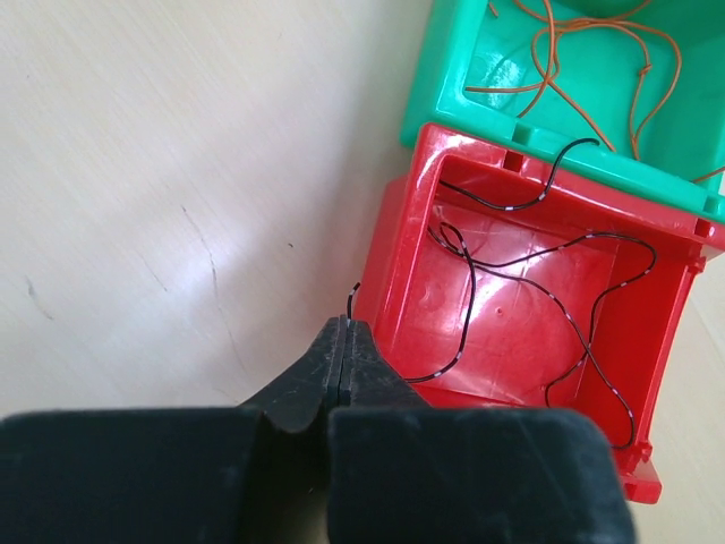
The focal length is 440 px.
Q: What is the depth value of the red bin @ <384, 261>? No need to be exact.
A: 7 in
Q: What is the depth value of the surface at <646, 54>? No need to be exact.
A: 10 in
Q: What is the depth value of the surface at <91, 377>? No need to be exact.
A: 8 in
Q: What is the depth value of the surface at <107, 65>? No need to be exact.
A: 8 in
